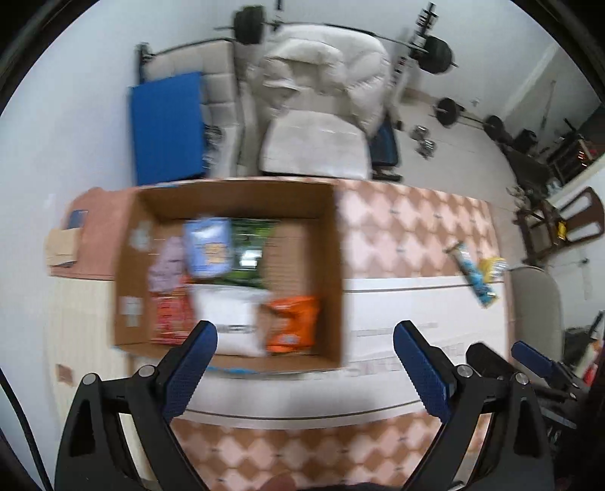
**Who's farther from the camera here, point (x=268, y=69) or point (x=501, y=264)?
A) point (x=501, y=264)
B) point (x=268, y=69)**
B

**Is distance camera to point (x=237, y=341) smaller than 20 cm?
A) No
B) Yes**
A

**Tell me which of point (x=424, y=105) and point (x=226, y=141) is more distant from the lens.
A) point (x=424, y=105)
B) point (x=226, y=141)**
A

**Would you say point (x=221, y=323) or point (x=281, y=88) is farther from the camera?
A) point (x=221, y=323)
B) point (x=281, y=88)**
B

